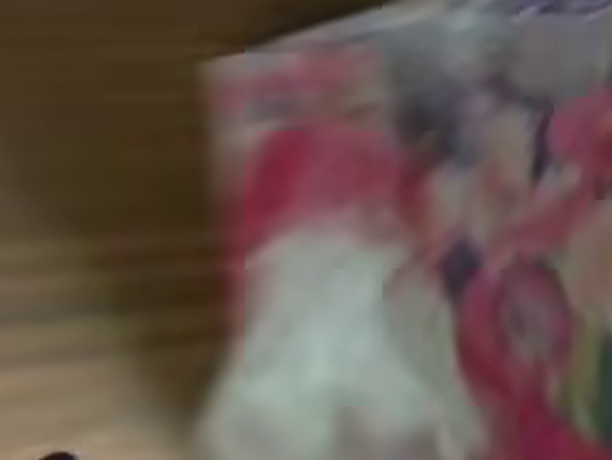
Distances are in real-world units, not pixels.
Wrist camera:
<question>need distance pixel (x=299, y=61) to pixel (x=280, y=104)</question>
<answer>10 millimetres.</answer>
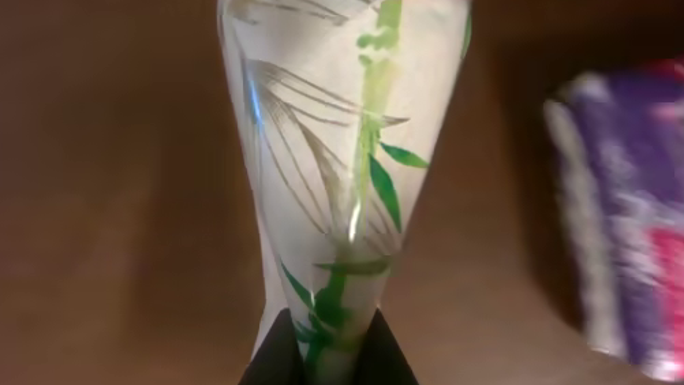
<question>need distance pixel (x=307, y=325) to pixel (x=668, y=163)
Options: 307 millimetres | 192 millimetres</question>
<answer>192 millimetres</answer>
